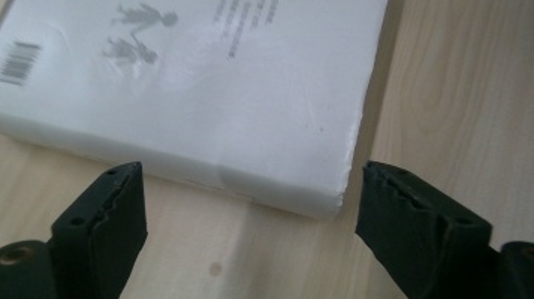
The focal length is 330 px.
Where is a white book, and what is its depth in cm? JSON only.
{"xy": [199, 78], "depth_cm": 15.4}
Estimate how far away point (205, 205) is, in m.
0.181
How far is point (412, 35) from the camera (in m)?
0.188
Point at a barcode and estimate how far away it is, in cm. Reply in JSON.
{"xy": [15, 68], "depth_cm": 17.4}
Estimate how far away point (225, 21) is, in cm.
15.9
